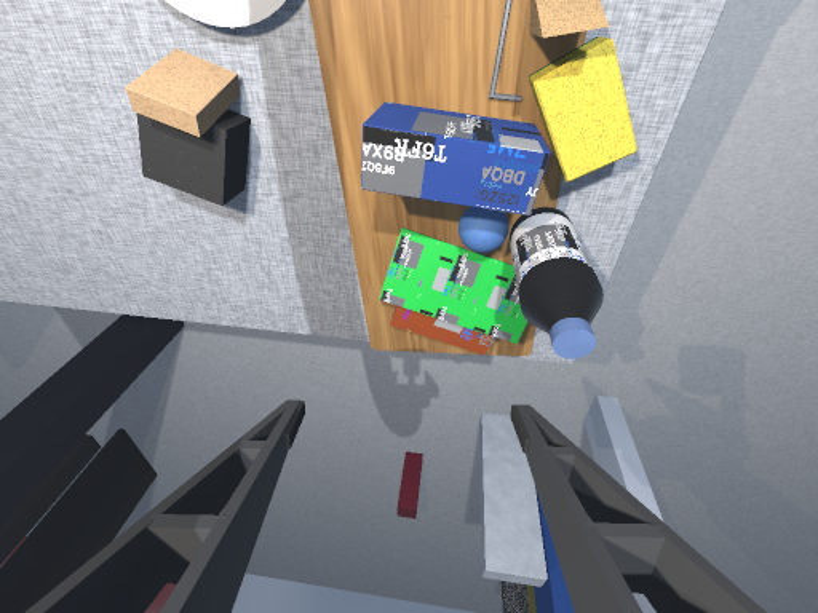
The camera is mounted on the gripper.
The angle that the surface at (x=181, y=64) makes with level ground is 71 degrees.
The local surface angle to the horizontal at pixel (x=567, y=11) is 65 degrees.
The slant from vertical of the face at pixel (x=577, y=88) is 90 degrees.
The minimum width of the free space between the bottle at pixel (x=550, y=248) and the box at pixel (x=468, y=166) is 3.8cm.
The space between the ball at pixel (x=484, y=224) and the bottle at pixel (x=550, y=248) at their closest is 0.8cm.
